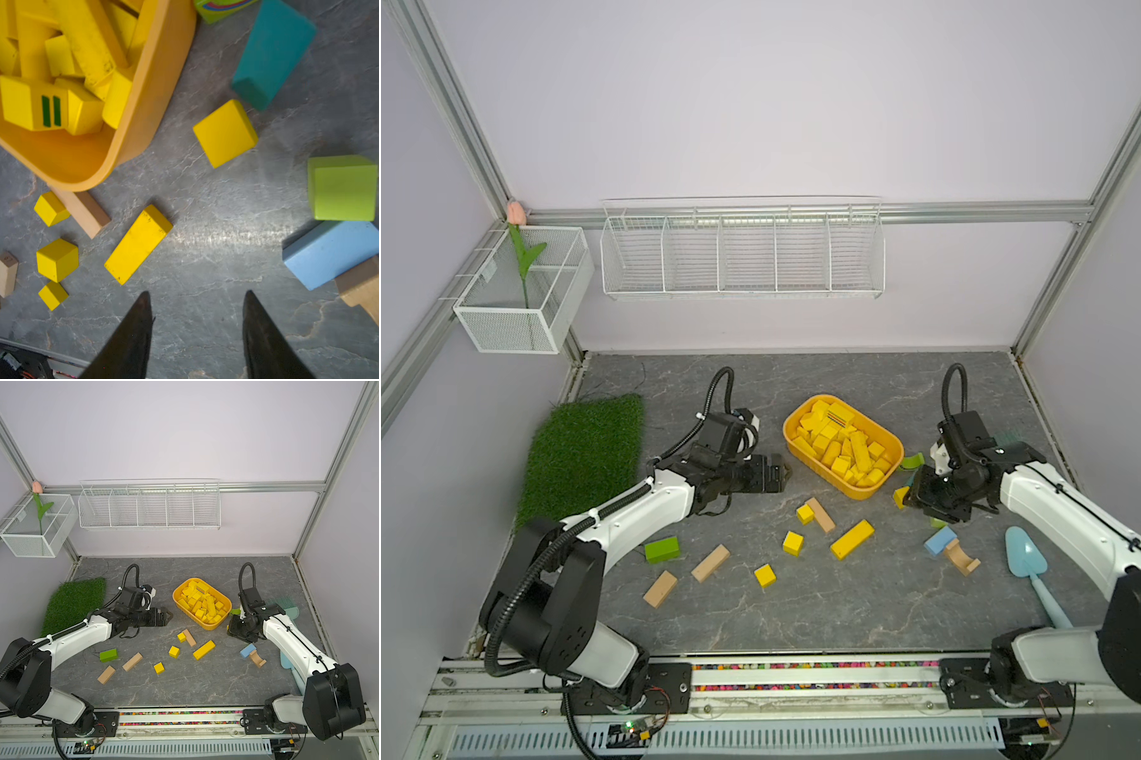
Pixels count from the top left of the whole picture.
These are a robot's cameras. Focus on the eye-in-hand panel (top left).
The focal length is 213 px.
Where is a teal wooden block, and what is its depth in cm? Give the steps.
Position in the image: (274, 49)
Endpoints: (247, 41), (293, 69)
Size in pixels = √((293 − 247)² + (69 − 41)²) = 54 px
Physical size ≈ 2.9 cm
Depth = focal length × physical size ÷ size in pixels = 213 × 2.9 ÷ 54 = 11.4 cm
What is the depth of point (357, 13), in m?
0.119
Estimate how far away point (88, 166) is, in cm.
16.3
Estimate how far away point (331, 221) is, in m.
0.145
